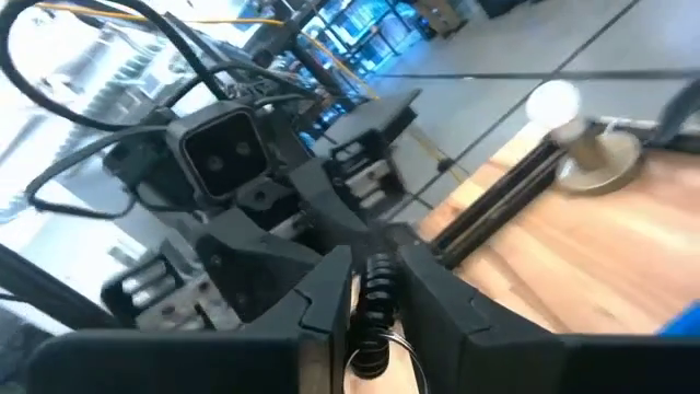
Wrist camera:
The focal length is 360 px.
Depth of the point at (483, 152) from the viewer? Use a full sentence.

The estimated depth of the point at (483, 152) from the camera is 247.5 centimetres.

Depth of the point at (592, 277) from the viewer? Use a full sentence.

The estimated depth of the point at (592, 277) from the camera is 38.5 centimetres.

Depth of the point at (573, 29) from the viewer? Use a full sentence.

The estimated depth of the point at (573, 29) from the camera is 280.5 centimetres.

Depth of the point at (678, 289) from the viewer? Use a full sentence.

The estimated depth of the point at (678, 289) from the camera is 32.0 centimetres.

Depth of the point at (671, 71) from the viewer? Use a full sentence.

The estimated depth of the point at (671, 71) from the camera is 173.1 centimetres.

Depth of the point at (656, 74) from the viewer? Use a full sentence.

The estimated depth of the point at (656, 74) from the camera is 178.6 centimetres.

